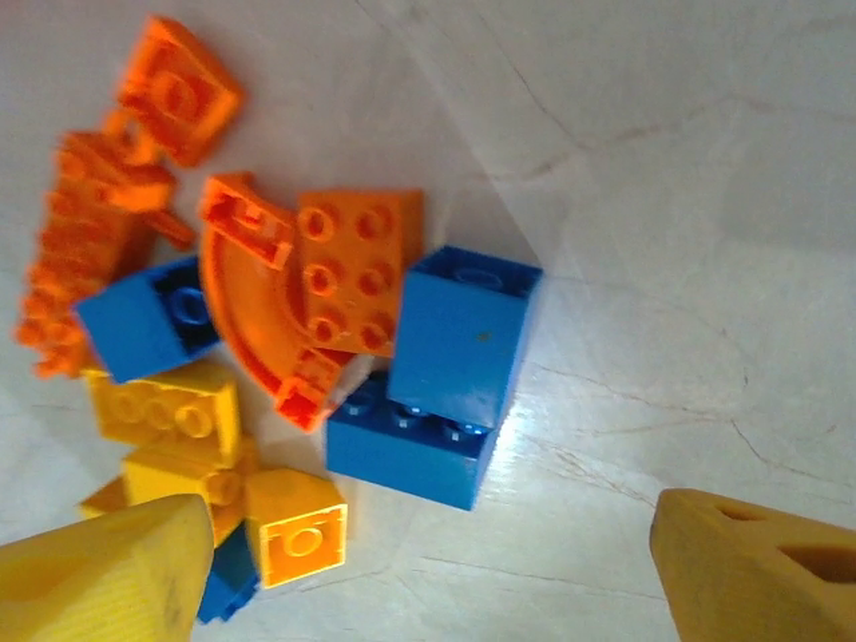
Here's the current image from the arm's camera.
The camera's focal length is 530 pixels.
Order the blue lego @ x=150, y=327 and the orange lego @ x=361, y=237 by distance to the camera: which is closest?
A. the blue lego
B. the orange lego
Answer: B. the orange lego
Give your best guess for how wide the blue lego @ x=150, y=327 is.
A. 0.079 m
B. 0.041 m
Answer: B. 0.041 m
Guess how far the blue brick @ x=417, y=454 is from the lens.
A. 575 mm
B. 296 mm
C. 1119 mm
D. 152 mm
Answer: D. 152 mm
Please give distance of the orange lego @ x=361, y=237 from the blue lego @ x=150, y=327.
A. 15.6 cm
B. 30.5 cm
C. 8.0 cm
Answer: C. 8.0 cm
